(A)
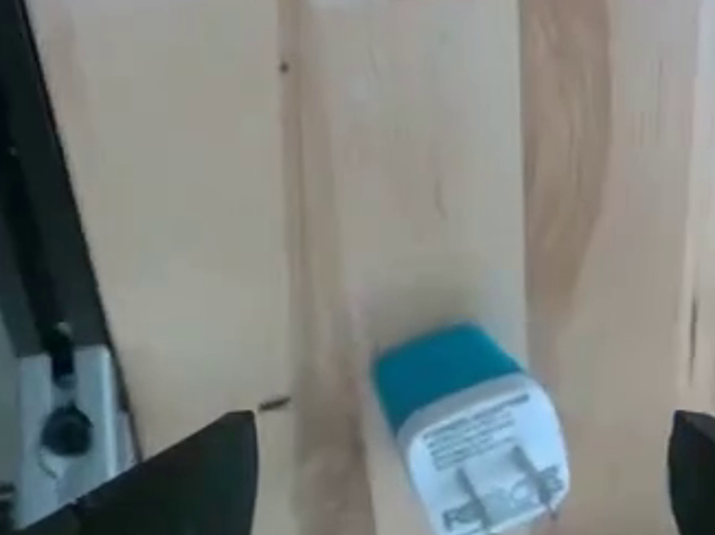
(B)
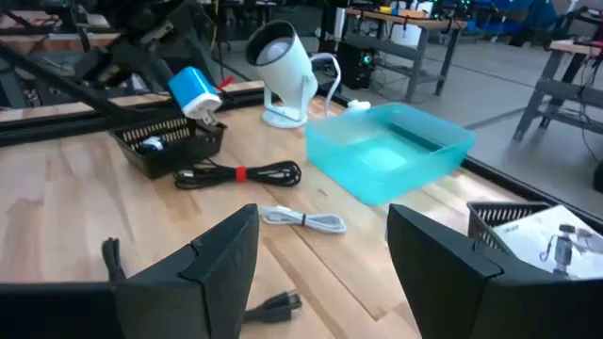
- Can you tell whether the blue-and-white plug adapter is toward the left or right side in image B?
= left
